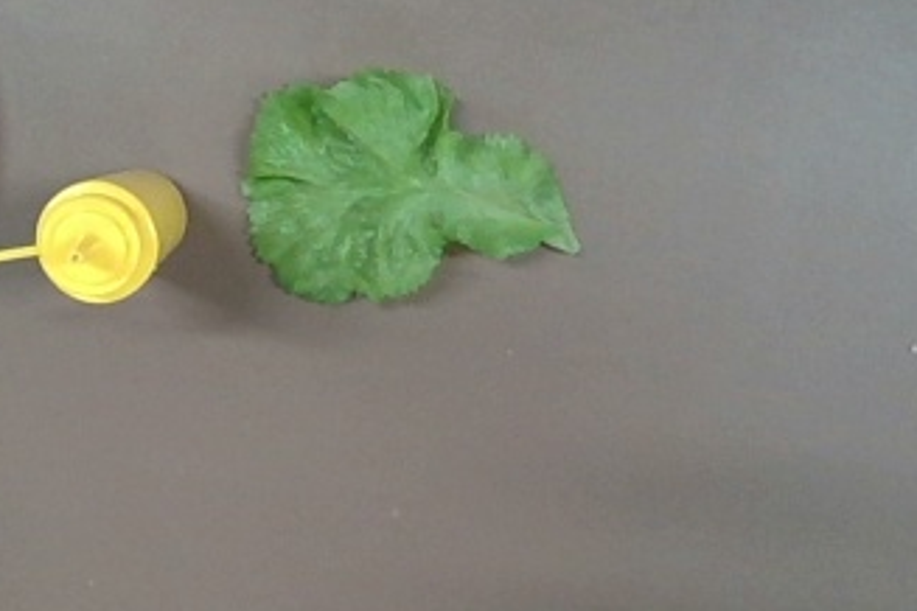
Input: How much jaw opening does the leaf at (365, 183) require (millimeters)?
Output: Around 103 mm across.
